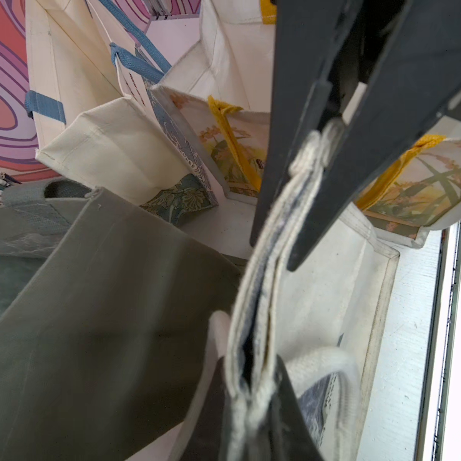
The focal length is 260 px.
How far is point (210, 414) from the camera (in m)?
0.07
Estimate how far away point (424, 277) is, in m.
0.36
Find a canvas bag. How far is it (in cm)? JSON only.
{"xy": [105, 146], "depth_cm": 29.9}
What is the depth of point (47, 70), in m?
0.35
